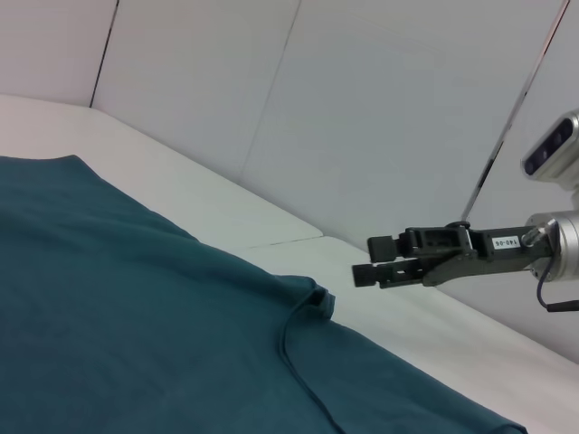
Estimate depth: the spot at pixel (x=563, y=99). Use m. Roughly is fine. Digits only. 0.72
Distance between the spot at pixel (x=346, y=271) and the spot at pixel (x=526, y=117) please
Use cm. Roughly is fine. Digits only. 32
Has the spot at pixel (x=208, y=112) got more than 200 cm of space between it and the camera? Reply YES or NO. NO
